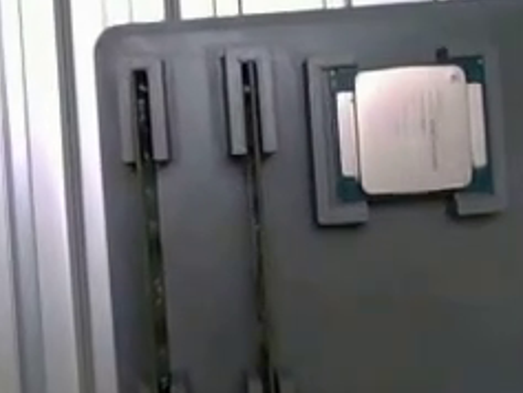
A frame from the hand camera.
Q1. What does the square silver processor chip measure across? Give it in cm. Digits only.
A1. 4.3

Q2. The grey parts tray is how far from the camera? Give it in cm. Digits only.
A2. 30.3

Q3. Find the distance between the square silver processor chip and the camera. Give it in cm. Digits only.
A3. 29.0

